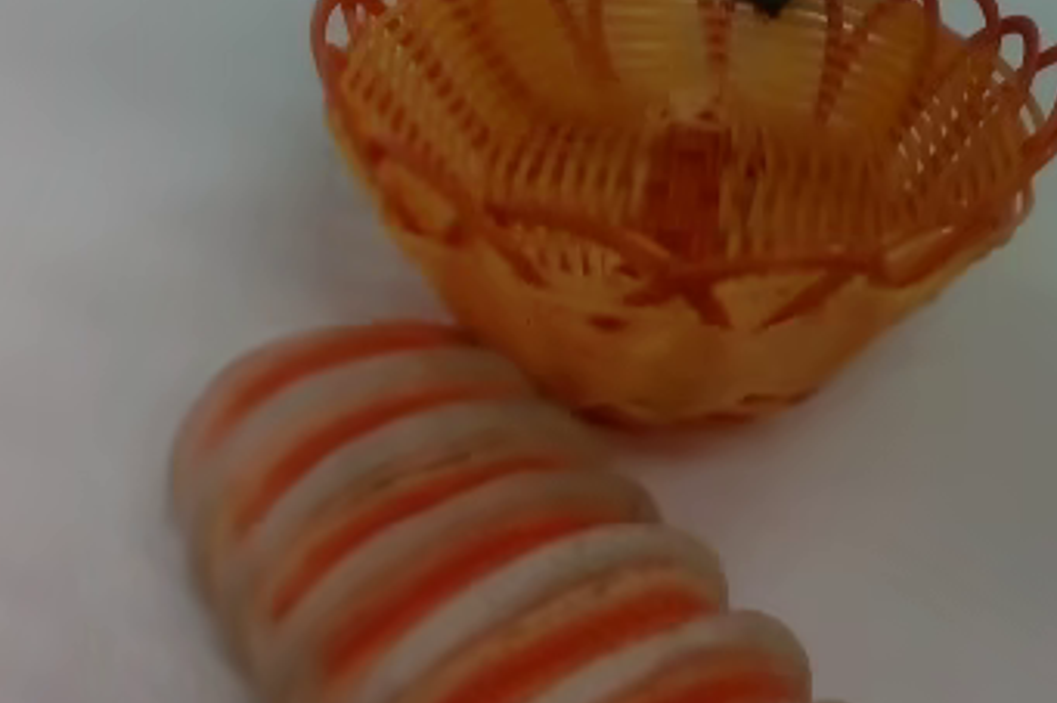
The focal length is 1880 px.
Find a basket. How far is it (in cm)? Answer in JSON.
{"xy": [680, 199], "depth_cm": 38.3}
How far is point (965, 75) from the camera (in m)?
0.384
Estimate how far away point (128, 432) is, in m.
0.316
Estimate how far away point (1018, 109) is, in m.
0.368
